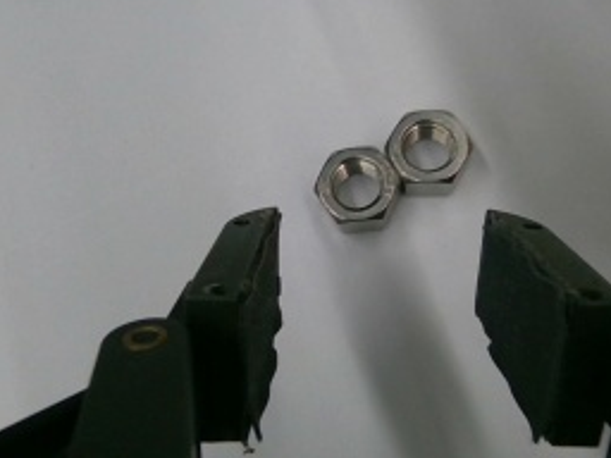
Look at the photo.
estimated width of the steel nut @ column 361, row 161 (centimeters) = 2.3
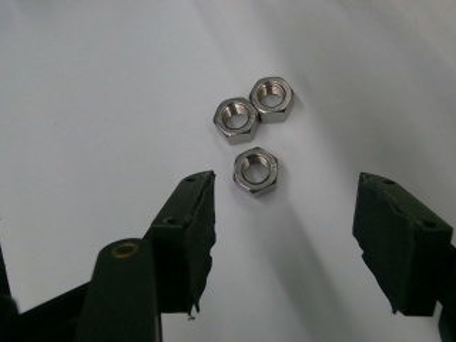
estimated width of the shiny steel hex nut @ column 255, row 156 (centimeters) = 2.1
